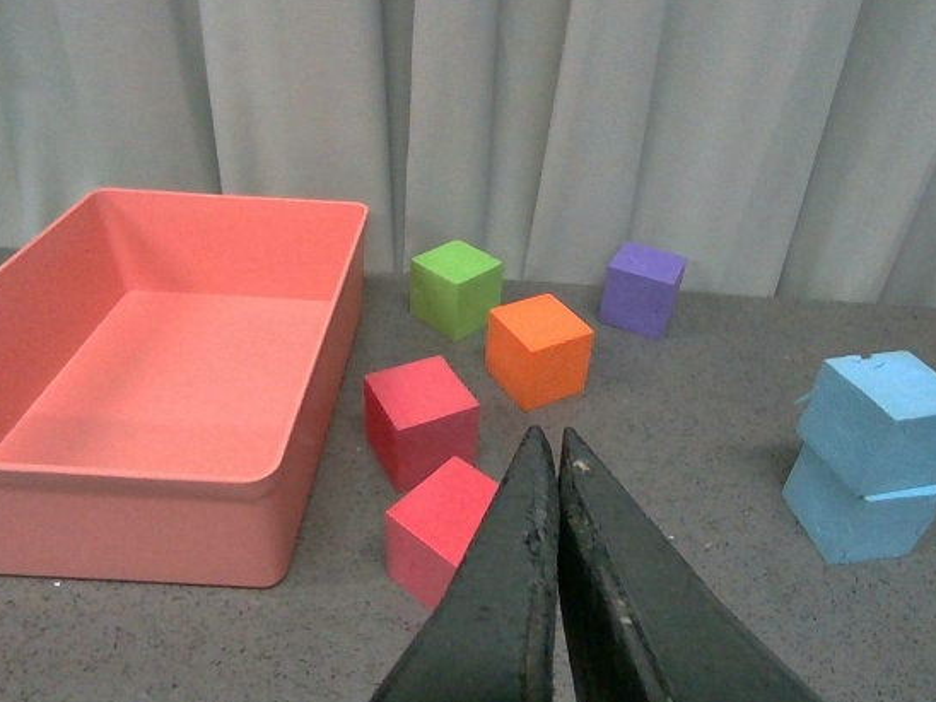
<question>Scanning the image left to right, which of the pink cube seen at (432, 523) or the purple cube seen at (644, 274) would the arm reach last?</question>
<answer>The purple cube.</answer>
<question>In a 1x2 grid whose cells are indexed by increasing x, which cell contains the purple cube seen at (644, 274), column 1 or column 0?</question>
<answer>Column 1.</answer>
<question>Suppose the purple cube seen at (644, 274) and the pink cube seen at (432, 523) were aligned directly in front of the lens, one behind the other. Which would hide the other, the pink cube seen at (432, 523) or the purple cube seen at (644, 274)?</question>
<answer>The pink cube.</answer>
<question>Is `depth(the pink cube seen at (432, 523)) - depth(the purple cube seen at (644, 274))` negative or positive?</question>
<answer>Negative.</answer>
